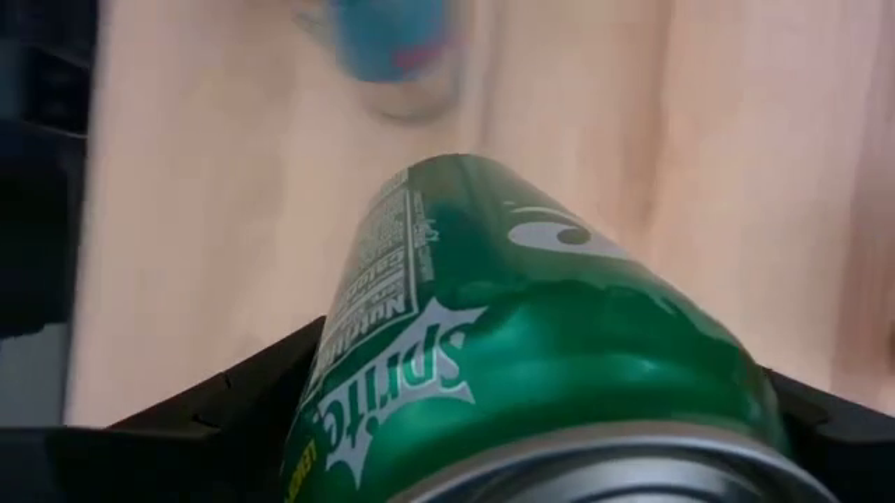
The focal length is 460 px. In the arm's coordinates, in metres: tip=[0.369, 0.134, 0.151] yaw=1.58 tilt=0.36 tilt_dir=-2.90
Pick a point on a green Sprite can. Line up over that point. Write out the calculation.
Green Sprite can: at (529, 379)
Spot straight below the gripper: (487, 331)
Gap right in the image ≈ 0.004 m
Gap up in the image ≈ 0.005 m (measured parallel to the ground, though from here the point appears below the landing spot)
Image right, in the arm's axes = (cos(yaw), sin(yaw)) = (cos(1.58), sin(1.58)) = (-0.009, 1.000)
Image up, in the arm's axes = (-sin(yaw), cos(yaw)) = (-1.000, -0.009)
Move = gap right × image right + gap up × image up = 0.004 × (-0.009, 1.000) + 0.005 × (-1.000, -0.009) = (-0.005, 0.004) m
Goal = tip + move = (0.369, 0.134) + (-0.005, 0.004) = (0.364, 0.138) m
Distance to move = √((-0.005)² + 0.004²) = 0.006 m
Lined up to begin with (within 0.02 m)? 0.006 < 0.02, so yes
